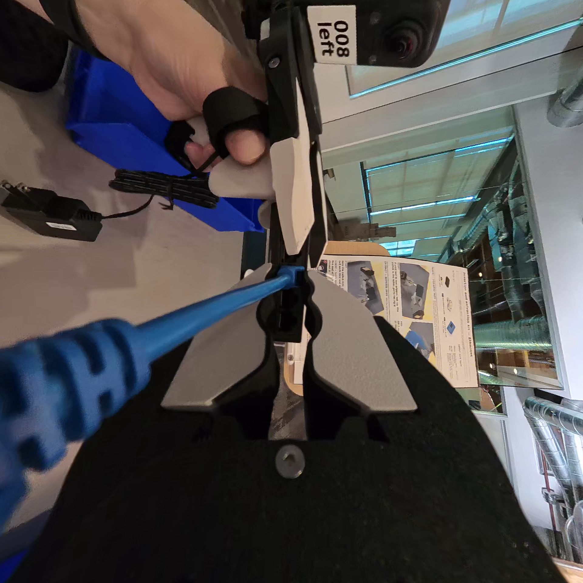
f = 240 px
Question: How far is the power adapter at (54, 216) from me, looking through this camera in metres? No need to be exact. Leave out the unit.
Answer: 0.23

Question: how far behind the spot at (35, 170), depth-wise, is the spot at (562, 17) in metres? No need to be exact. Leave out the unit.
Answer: 1.94

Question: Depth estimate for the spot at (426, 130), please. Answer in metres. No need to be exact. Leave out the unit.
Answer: 3.02

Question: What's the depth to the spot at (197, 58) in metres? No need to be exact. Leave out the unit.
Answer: 0.14

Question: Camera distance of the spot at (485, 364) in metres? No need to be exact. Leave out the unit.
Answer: 4.97

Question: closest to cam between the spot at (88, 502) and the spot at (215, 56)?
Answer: spot at (88, 502)

